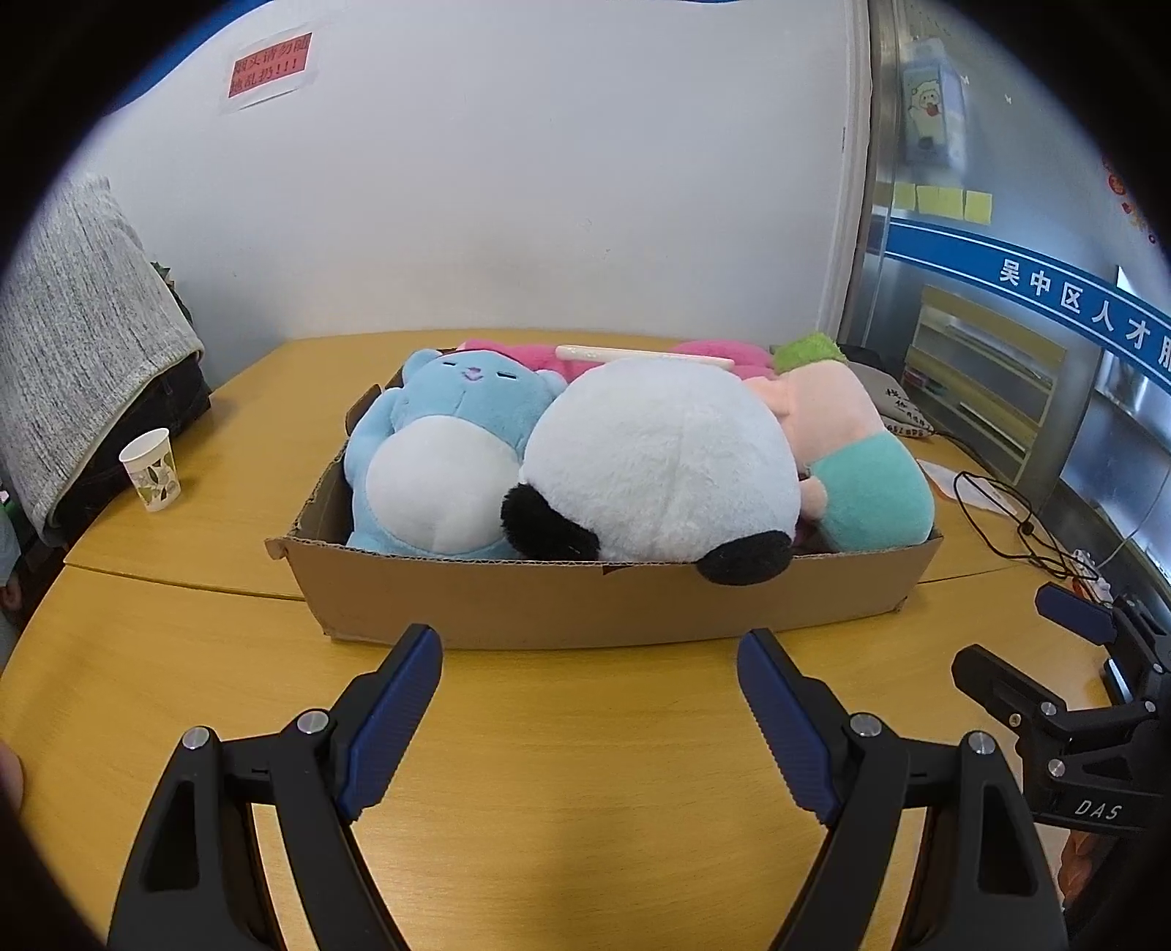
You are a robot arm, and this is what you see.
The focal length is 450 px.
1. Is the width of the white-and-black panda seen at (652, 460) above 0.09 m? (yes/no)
yes
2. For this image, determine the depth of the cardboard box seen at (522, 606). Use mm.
Approximately 226 mm.
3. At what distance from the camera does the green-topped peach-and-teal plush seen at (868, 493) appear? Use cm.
Its depth is about 25 cm.
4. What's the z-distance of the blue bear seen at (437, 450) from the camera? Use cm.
The camera is 24 cm from the blue bear seen at (437, 450).
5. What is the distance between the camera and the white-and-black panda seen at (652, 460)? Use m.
About 0.20 m from the camera.
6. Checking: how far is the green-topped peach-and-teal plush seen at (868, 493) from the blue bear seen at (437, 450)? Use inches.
~11 in
